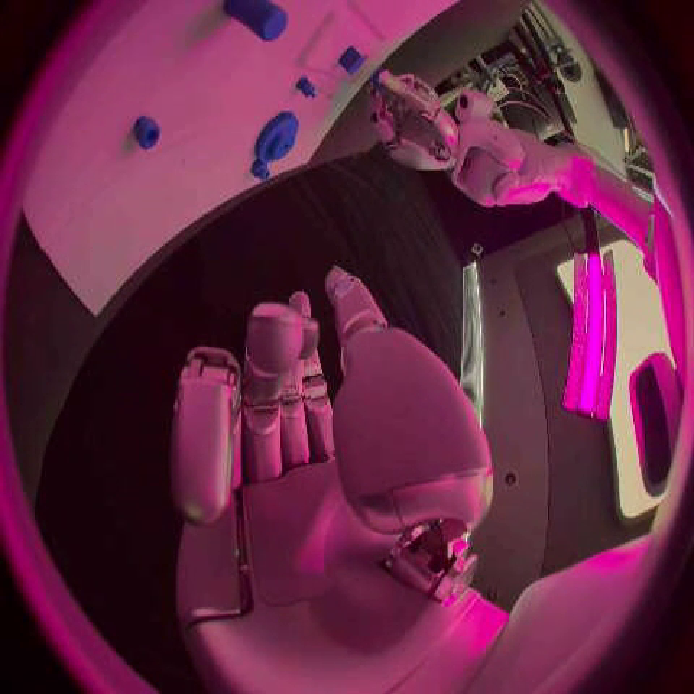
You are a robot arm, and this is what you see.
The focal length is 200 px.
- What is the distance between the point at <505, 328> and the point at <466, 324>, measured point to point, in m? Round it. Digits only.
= 0.5
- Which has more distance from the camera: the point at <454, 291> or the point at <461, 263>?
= point at <461, 263>
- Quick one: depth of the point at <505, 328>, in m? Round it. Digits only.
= 1.6
